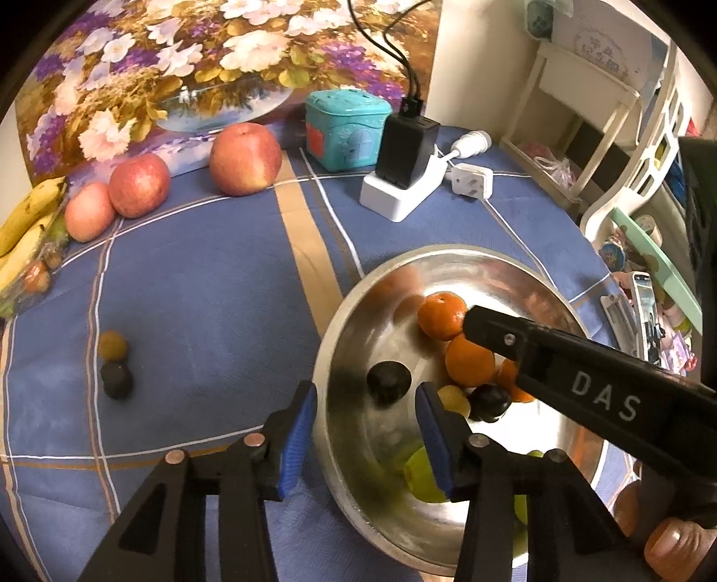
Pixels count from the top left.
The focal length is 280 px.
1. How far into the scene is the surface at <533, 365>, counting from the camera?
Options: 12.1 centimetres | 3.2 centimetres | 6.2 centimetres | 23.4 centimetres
6.2 centimetres
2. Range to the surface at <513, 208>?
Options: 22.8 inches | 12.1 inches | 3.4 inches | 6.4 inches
12.1 inches
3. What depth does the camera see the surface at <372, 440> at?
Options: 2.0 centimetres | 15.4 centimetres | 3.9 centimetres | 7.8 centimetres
15.4 centimetres
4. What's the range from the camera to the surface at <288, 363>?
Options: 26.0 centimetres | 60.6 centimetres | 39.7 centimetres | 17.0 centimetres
17.0 centimetres
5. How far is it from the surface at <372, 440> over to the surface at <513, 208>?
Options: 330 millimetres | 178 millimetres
330 millimetres
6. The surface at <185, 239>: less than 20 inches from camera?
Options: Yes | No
Yes
